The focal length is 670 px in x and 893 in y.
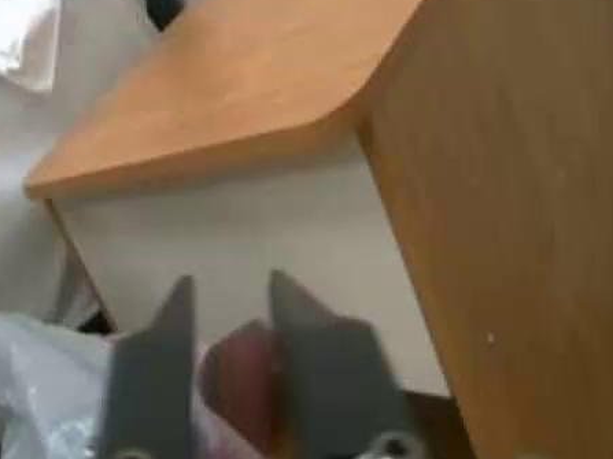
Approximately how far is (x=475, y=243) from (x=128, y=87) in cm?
37.3

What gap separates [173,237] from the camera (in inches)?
19.85

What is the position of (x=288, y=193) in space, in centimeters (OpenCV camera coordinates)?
(-1.2, -1.6, 40.9)

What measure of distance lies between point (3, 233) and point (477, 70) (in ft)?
1.516

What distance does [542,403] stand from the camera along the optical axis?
1.608 ft

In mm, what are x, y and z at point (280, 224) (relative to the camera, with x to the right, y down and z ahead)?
(-18, -2, 427)

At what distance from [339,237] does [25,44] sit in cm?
43.2

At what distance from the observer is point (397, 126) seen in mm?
372

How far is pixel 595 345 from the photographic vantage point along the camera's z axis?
55.4 centimetres

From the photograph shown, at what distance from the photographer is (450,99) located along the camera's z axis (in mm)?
410

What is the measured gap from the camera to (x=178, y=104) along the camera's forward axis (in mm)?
500

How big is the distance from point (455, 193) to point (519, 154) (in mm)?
78

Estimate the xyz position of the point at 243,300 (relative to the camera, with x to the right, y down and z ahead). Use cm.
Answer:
(-4.8, 4.0, 49.4)

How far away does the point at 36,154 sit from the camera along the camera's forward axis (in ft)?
2.224

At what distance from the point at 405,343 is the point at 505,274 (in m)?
0.079

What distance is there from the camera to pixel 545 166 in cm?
49.4

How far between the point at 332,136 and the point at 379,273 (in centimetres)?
8.4

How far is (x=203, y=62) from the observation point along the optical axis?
556 mm
